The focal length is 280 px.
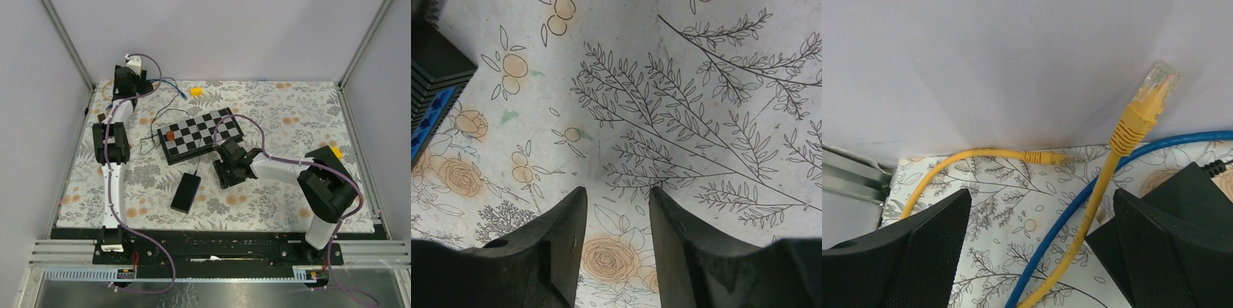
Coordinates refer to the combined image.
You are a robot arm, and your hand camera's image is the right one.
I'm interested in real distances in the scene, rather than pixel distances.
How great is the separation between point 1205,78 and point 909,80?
143 millimetres

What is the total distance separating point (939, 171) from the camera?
243 millimetres

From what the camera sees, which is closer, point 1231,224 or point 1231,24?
point 1231,24

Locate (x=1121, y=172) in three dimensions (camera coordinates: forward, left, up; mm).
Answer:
(185, -65, -13)

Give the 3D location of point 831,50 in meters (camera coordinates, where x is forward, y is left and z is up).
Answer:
(0.127, 0.086, 0.046)

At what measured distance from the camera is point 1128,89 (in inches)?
5.33

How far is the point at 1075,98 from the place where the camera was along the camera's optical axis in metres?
0.15

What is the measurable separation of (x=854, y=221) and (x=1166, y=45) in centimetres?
31.2

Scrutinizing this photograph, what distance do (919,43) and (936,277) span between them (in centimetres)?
9.3

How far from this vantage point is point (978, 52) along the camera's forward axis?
120 millimetres

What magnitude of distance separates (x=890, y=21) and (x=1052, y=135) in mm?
113

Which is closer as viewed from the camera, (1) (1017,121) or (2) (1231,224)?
(2) (1231,224)

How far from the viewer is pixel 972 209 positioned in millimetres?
220

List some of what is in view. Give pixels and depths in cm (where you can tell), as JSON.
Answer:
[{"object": "blue cable", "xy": [1184, 140]}, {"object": "yellow cable", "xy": [1092, 210]}, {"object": "mat", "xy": [999, 183], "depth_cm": 22.0}, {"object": "plug", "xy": [1155, 86], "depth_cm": 11.0}]

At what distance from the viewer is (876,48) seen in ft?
0.40

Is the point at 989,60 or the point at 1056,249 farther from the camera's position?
the point at 1056,249

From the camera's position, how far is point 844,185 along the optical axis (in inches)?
10.32

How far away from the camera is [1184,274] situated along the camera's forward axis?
0.07m
